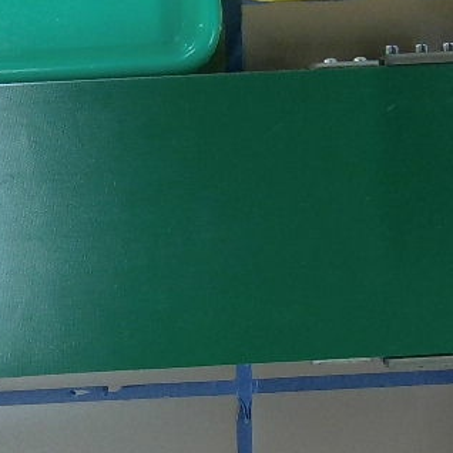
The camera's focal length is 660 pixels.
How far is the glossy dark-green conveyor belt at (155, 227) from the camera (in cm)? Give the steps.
Physical size ≈ 14.7 cm
Edge pixels: (148, 79), (162, 366)
Apparent size = √((162 − 148)² + (366 − 79)²) = 287 px
Distance from the camera = focal length × physical size ÷ apparent size = 660 × 14.7 ÷ 287 = 33.8 cm
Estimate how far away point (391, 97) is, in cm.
32.3
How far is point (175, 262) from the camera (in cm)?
33.8
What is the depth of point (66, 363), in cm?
34.8
